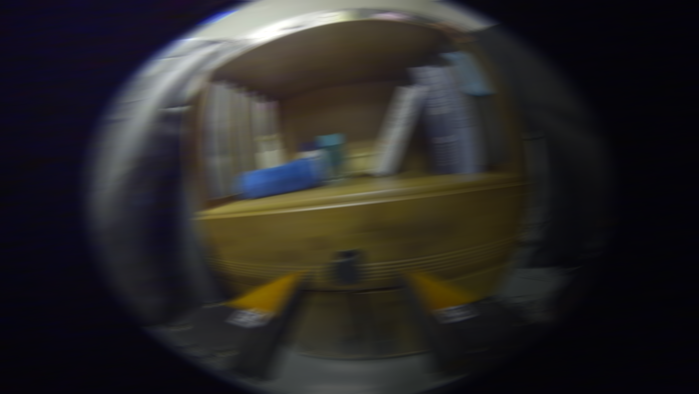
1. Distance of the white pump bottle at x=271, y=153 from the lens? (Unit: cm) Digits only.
45.7
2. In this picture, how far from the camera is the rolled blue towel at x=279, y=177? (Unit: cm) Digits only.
30.9
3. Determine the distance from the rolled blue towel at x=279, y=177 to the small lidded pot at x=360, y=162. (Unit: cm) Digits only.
20.5
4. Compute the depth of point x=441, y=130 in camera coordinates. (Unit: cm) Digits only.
27.1
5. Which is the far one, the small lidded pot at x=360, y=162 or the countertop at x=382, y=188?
small lidded pot
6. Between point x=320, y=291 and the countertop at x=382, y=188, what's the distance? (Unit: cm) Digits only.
18.2
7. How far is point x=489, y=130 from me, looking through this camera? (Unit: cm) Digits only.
50.3
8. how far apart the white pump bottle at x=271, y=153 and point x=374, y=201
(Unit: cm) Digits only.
40.7
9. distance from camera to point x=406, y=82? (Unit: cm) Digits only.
45.1
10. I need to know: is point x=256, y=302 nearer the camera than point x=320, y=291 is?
Yes
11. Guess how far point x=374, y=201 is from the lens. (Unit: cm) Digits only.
18.8
